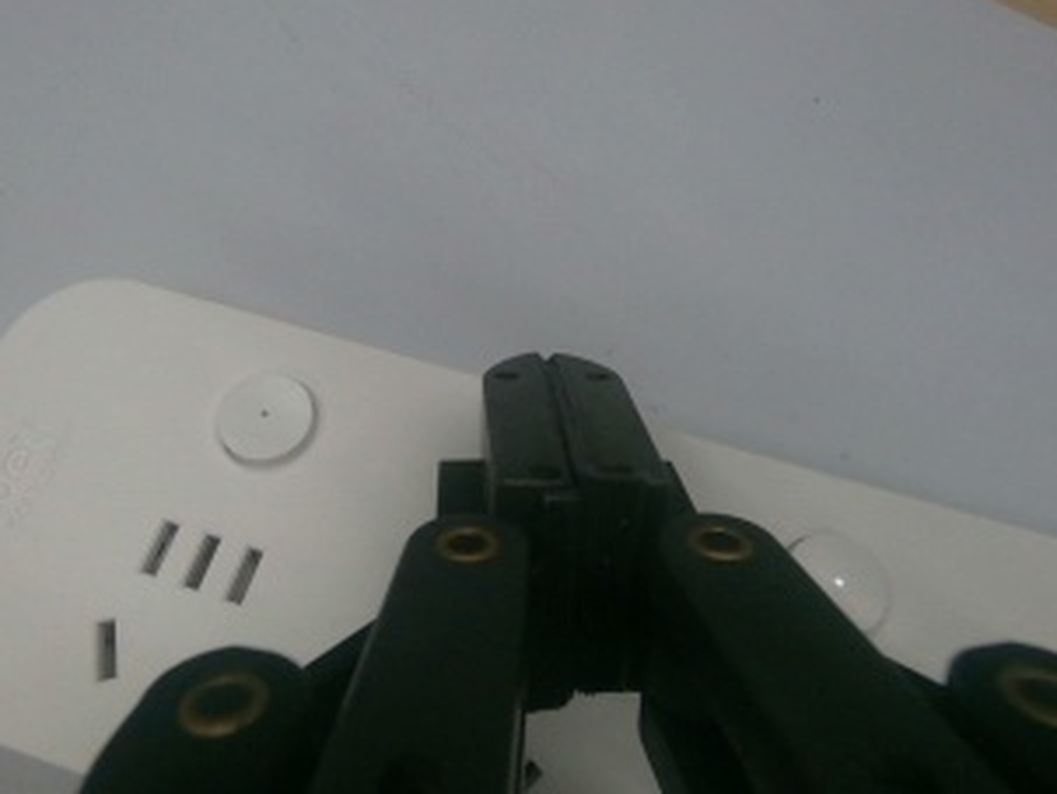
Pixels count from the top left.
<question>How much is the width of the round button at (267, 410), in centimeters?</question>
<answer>Roughly 1.4 cm.</answer>
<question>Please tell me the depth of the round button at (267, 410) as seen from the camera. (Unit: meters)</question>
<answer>Somewhere near 0.112 m.</answer>
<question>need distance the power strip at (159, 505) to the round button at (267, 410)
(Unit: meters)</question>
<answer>Roughly 0.020 m in a straight line.</answer>
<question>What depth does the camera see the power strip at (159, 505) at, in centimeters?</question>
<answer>Its depth is about 10.6 cm.</answer>
